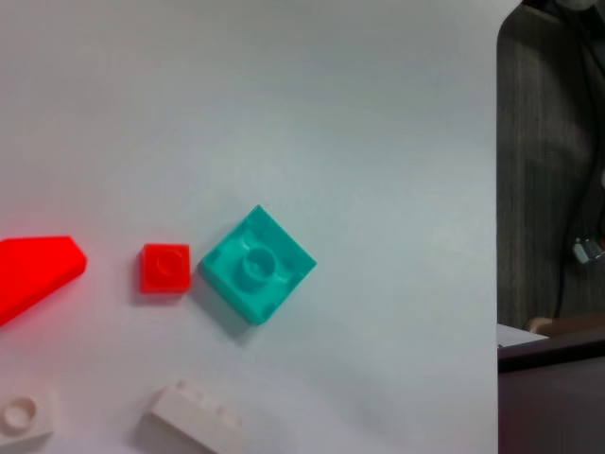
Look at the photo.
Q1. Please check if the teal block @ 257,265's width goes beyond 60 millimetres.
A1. no

